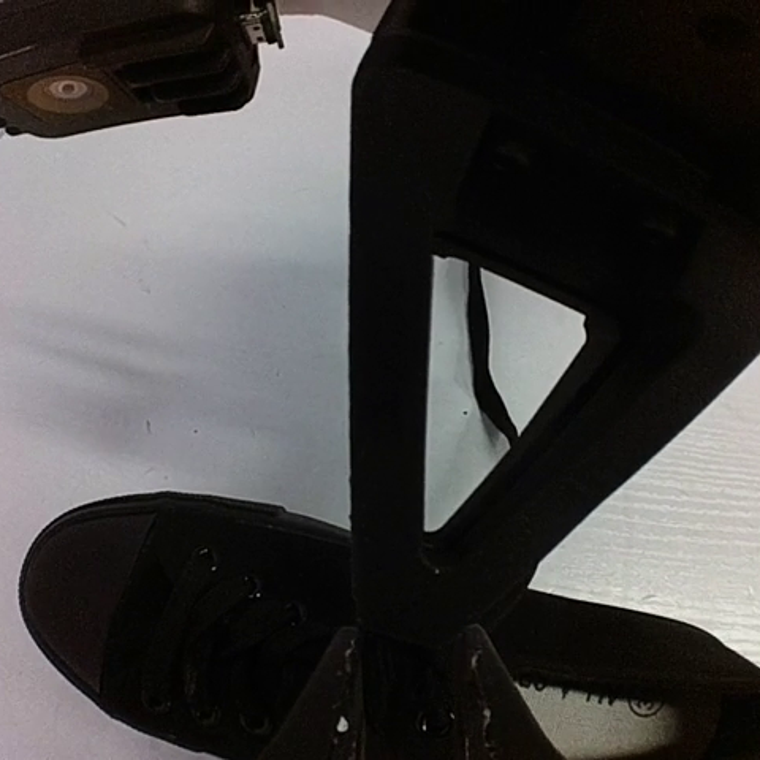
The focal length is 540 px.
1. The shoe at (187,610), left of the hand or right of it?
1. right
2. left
2
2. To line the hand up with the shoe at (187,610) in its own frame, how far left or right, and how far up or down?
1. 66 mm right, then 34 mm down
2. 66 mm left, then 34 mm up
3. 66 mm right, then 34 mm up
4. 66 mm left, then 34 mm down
4
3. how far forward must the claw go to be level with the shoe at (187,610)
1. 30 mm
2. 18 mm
1
